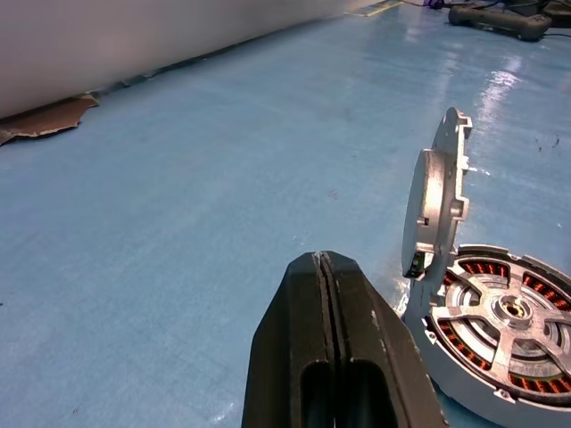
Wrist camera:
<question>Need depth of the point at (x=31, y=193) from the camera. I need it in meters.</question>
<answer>0.302</answer>
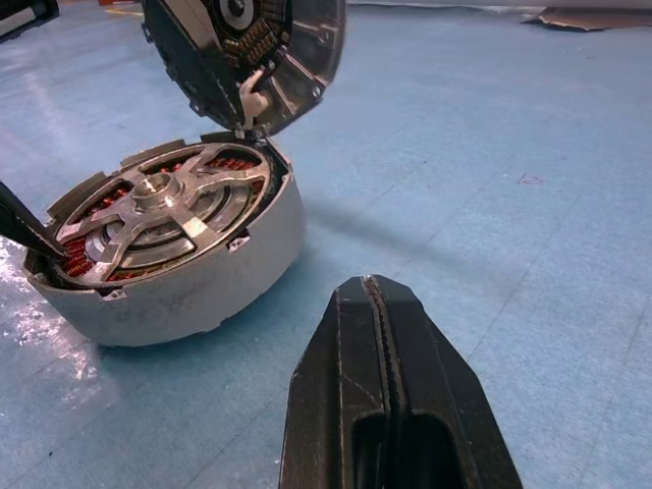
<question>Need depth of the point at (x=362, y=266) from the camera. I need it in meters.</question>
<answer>0.165</answer>
